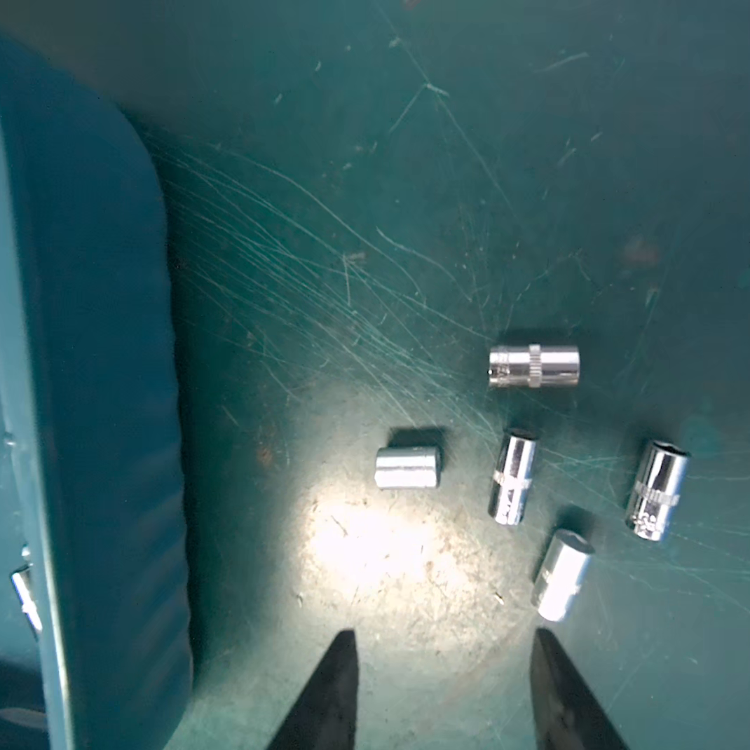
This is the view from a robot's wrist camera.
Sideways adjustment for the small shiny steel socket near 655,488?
0.065 meters to the right, roughly.

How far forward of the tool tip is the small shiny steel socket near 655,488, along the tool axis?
Approx. 0.052 meters.

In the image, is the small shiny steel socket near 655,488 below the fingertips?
No.

